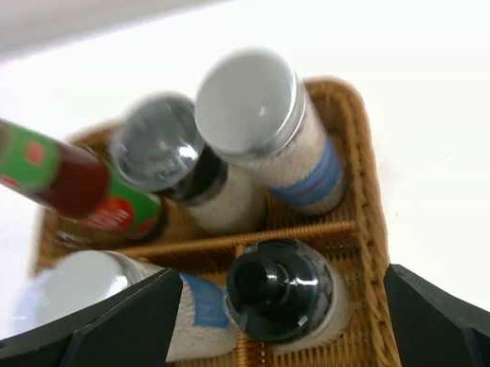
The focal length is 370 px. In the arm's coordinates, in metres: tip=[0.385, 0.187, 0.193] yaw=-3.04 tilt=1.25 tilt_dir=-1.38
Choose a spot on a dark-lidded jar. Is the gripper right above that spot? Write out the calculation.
Dark-lidded jar: at (287, 299)
Going straight down, the gripper lands at: (309, 296)
Error right in the image ≈ -0.009 m
Error up in the image ≈ -0.002 m
Image right, in the arm's axes = (cos(yaw), sin(yaw)) = (cos(-3.04), sin(-3.04)) = (-0.995, -0.101)
Image up, in the arm's axes = (-sin(yaw), cos(yaw)) = (0.101, -0.995)
Move = error right × image right + error up × image up = -0.009 × (-0.995, -0.101) + (-0.002) × (0.101, -0.995) = (0.009, 0.003) m
Goal = tip + move = (0.385, 0.187) + (0.009, 0.003) = (0.394, 0.190) m
Distance to move = √(0.009² + 0.003²) = 0.009 m
Lined up (within 0.02 m)? 0.009 < 0.02, so yes
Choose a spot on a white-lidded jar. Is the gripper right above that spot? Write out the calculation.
White-lidded jar: at (258, 119)
Going straight down, the gripper lands at: (309, 296)
Error right in the image ≈ -0.014 m
Error up in the image ≈ 0.082 m
Image right, in the arm's axes = (cos(yaw), sin(yaw)) = (cos(-3.04), sin(-3.04)) = (-0.995, -0.101)
Image up, in the arm's axes = (-sin(yaw), cos(yaw)) = (0.101, -0.995)
Move = error right × image right + error up × image up = -0.014 × (-0.995, -0.101) + 0.082 × (0.101, -0.995) = (0.022, -0.080) m
Goal = tip + move = (0.385, 0.187) + (0.022, -0.080) = (0.407, 0.107) m
Distance to move = √(0.022² + (-0.080)²) = 0.083 m
Lined up (within 0.02 m)? 0.083 ≥ 0.02, so no
